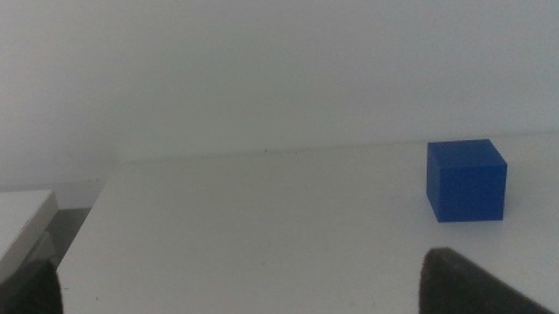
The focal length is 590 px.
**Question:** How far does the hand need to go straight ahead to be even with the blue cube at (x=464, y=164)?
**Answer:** 32.7cm

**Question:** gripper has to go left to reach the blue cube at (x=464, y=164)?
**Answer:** no

